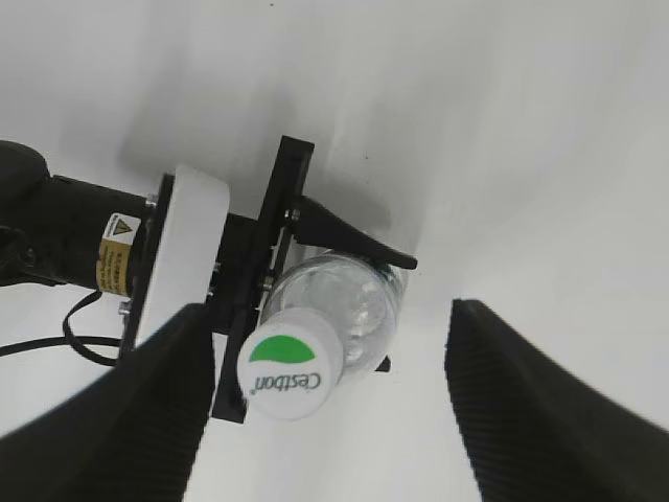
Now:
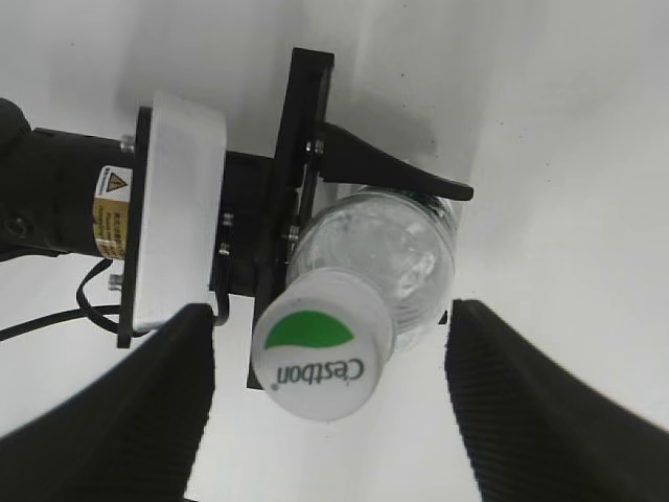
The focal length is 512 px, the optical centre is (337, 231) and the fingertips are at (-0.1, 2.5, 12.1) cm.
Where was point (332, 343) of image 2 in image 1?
[298, 360]
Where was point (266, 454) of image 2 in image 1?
out of view
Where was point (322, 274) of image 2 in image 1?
[293, 312]
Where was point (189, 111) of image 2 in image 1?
[205, 181]
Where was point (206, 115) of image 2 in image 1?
[216, 185]
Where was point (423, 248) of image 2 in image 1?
[373, 304]
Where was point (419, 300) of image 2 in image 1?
[366, 344]
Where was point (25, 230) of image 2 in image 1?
[34, 260]
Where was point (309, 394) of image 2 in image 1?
[278, 399]
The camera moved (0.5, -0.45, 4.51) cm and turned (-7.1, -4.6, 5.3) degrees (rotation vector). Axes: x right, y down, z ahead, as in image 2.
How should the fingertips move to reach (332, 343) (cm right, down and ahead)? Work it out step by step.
Same point in image 1: (298, 360)
Lens distortion: small
With the camera's turn undone = (298, 360) rotated by (7.1, 4.6, -5.3) degrees = (348, 295)
Parallax in y = 295 − 343 = -48 px
Pixels from centre = 295 − 231 = 64 px
Depth = (focal length × move down − pixels from centre × move ahead) / parallax = (512 × (-0.45) − 64 × 4.51) / (-48) = (-230.4 − 288.64) / (-48) = -519.04 / (-48) = 10.8 cm
Right of the camera = (x − centre x) × depth / focal length = (332 − 337) × 10.8 / 512 = -0.1 cm
Down from the camera = (y − centre y) × depth / focal length = (343 − 231) × 10.8 / 512 = 2.4 cm
Offset = (right, down, depth) − fingertips = (-0.1, 2.4, 10.8) − (-0.1, 2.5, 12.1) = (0.0, -0.1, -1.3) cm
Would the fingertips close on that exact spot? yes
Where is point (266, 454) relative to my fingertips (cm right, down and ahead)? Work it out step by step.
Same point in image 1: out of view, so can't triangulate
Estimated depth ≈ 33.3 cm
Right of the camera = (x − centre x) × depth / focal length = (266 − 337) × 33.3 / 512 = -4.6 cm
Down from the camera = (y − centre y) × depth / focal length = (454 − 231) × 33.3 / 512 = 14.5 cm
Offset = (right, down, depth) − fingertips = (-4.6, 14.5, 33.3) − (-0.1, 2.5, 12.1) = (-4.5, 12.0, 21.2) cm
Would the fingertips close on that exact spot? no
